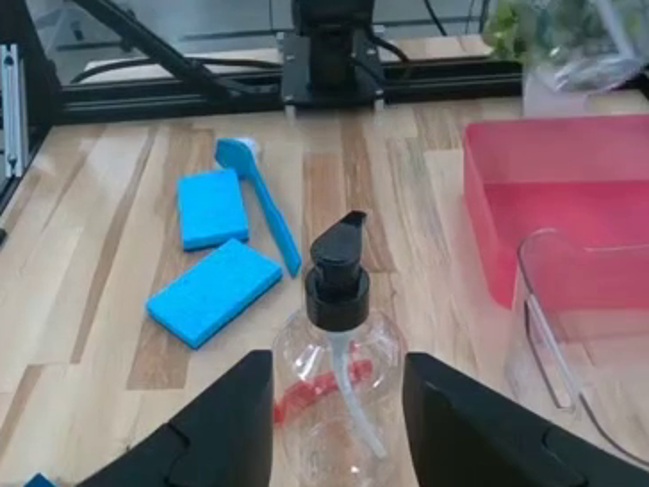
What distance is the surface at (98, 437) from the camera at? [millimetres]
Roughly 379 millimetres.
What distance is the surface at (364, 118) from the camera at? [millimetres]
Roughly 663 millimetres.
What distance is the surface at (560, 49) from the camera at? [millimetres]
Roughly 540 millimetres.
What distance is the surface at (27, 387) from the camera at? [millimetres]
Roughly 409 millimetres.
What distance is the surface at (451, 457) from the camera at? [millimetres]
Roughly 82 millimetres.
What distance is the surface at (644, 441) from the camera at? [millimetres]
Roughly 370 millimetres.
